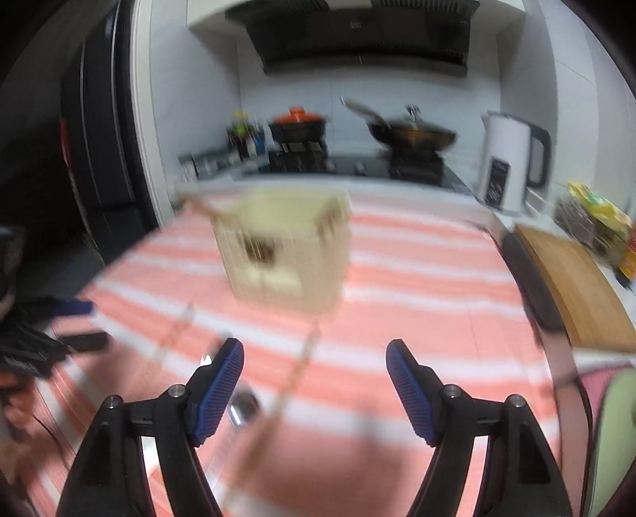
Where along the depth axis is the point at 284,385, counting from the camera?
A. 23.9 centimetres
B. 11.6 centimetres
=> A
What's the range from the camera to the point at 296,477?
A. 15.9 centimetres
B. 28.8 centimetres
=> A
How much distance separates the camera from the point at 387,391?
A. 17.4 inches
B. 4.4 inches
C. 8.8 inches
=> C
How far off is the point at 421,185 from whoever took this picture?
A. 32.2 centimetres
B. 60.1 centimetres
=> B
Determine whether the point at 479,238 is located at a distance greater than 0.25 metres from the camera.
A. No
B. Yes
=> B
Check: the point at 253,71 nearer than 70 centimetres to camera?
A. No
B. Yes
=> A
